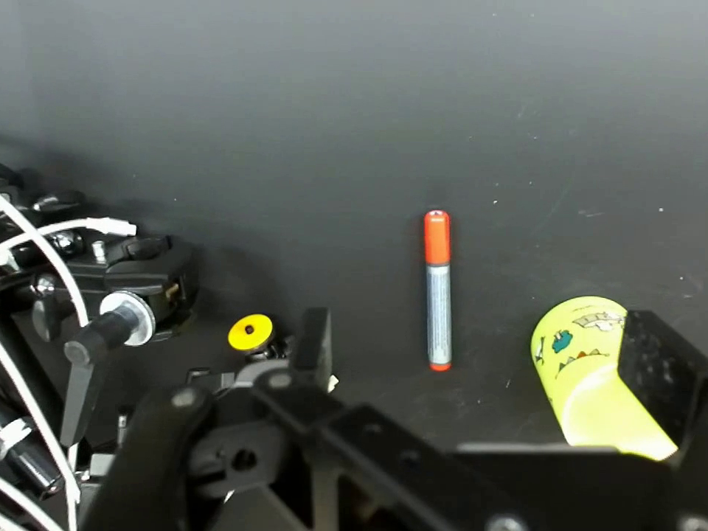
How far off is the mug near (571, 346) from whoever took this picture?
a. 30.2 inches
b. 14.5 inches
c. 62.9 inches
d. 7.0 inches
b. 14.5 inches
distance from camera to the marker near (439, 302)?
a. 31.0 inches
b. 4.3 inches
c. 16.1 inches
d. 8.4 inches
c. 16.1 inches
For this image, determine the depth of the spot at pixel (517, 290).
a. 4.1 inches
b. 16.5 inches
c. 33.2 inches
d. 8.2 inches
b. 16.5 inches
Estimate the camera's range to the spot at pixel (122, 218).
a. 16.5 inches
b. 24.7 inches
a. 16.5 inches
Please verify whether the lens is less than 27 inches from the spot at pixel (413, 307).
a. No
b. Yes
b. Yes
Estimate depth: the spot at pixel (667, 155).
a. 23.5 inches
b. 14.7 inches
b. 14.7 inches
